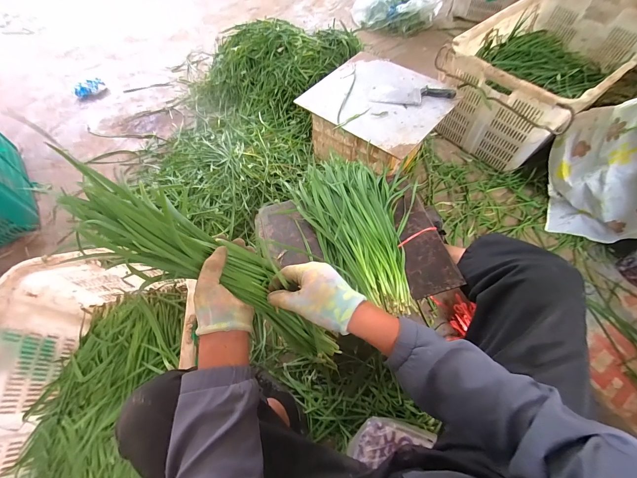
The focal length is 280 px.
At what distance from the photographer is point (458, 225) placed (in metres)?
1.055

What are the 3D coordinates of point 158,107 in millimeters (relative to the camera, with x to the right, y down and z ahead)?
(-871, -715, 1534)

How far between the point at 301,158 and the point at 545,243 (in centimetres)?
99.0

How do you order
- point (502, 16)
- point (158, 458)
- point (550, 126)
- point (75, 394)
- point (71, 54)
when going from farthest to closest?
1. point (71, 54)
2. point (502, 16)
3. point (550, 126)
4. point (75, 394)
5. point (158, 458)

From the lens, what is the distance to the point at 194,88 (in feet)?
5.077

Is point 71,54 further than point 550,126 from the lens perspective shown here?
Yes

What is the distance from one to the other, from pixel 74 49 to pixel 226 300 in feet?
8.552

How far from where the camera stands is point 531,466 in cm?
29.1

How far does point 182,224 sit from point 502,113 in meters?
1.058

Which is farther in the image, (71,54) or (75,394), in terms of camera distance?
(71,54)

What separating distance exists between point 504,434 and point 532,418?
0.035m

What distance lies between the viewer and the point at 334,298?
1.169 ft

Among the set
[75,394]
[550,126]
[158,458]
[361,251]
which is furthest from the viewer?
[550,126]

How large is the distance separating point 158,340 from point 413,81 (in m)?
1.139

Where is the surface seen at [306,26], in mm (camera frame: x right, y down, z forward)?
(-74, -1351, 1793)

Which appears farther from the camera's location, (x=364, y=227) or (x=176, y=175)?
(x=176, y=175)

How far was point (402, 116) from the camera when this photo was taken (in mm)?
931

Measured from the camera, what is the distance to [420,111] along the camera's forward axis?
93.1cm

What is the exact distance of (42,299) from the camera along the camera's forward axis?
2.384 feet

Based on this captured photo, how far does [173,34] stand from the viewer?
6.216ft

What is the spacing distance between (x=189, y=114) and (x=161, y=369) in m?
1.274

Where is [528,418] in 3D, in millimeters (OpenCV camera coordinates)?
(232, 197, 309)

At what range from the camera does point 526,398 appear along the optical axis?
31.9 centimetres
